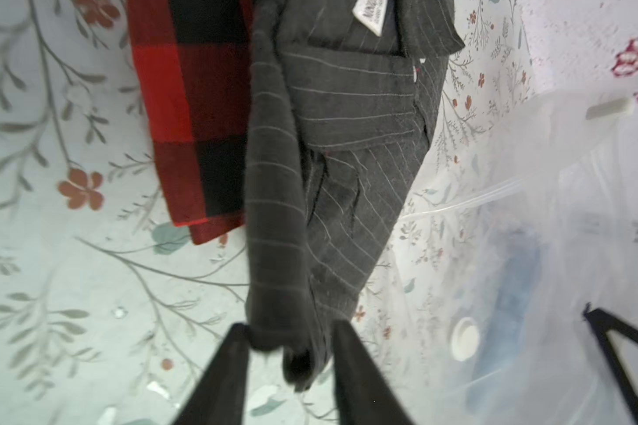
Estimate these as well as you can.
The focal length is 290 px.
Using the gripper's own axes, the move from the fingertips to the dark grey pinstriped folded shirt near (335,115) is 0.8 inches to the right, 1.5 inches up and 3.9 inches forward.
